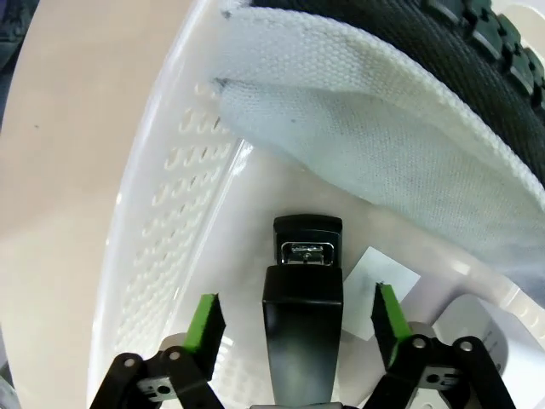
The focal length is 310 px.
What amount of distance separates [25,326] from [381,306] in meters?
0.33

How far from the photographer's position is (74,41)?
15.3 centimetres

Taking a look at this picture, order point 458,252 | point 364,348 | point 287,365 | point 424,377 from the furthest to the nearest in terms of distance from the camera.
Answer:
point 364,348
point 458,252
point 287,365
point 424,377

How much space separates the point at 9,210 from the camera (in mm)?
193

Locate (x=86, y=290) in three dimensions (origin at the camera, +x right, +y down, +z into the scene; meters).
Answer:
(-0.140, 0.061, 0.198)

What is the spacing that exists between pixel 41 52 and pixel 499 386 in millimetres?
305

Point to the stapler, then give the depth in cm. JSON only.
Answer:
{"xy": [304, 282], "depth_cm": 12.2}

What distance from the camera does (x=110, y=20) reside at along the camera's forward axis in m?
0.15

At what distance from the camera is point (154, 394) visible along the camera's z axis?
8.6cm

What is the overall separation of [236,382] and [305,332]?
0.11 m

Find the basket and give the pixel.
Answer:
[163, 221]

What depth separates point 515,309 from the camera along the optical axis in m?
0.16

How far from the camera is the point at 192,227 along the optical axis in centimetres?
15.4

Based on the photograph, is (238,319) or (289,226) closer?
(289,226)

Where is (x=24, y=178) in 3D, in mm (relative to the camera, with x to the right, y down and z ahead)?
(-194, -24, 184)

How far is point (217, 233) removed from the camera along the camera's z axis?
0.553ft

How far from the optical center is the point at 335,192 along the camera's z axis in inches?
6.10

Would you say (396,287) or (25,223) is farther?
(25,223)

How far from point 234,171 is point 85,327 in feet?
0.61
